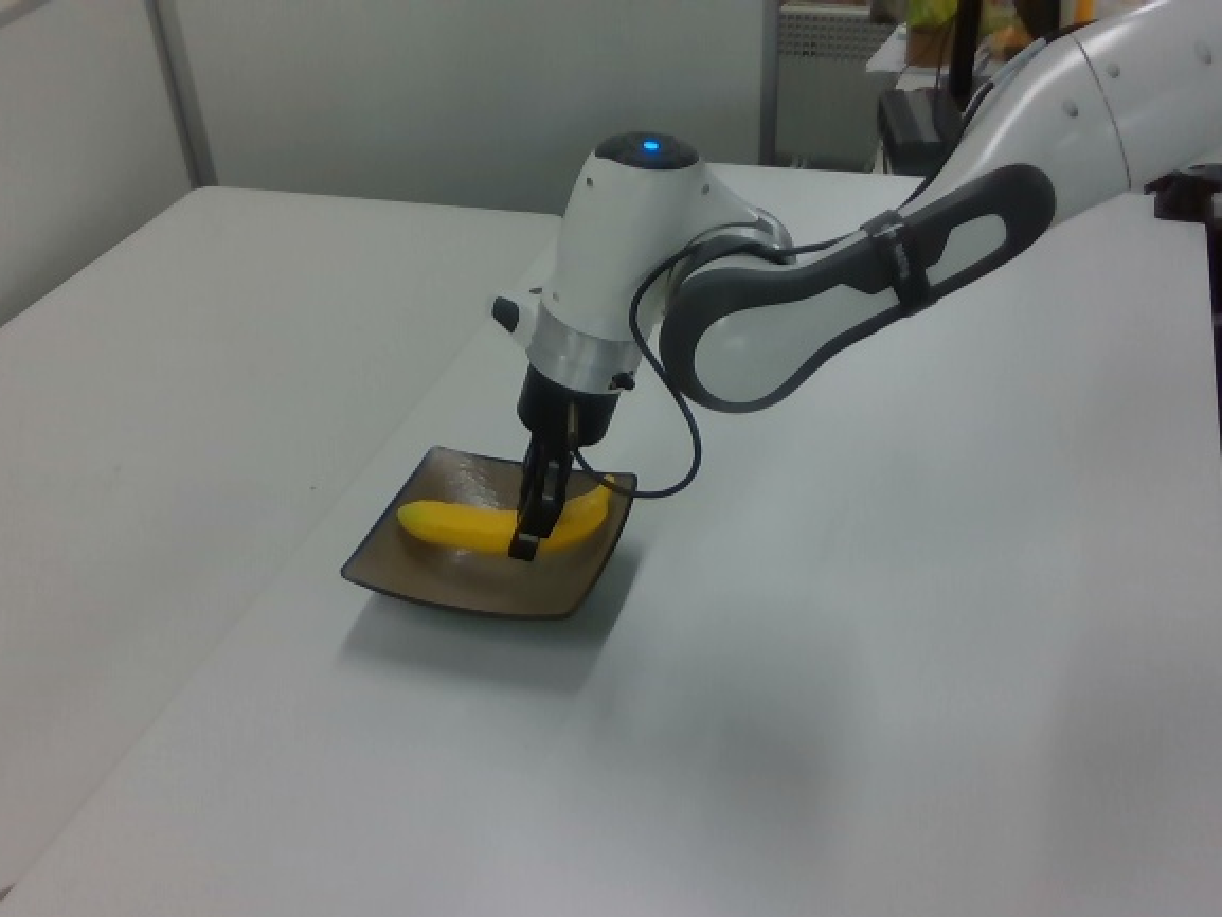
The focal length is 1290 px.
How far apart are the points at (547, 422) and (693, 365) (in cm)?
17.2
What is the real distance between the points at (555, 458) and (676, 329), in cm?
18.8
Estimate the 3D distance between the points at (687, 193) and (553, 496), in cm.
25.1
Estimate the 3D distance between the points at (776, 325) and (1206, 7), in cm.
32.2
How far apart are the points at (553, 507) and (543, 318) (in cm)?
14.6
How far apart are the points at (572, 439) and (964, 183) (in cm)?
33.9
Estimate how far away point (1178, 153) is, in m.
0.82
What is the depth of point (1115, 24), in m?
0.82
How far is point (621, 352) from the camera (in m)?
0.94
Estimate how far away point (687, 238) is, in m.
0.90
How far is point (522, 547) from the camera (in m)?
1.06
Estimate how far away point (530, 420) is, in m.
0.99
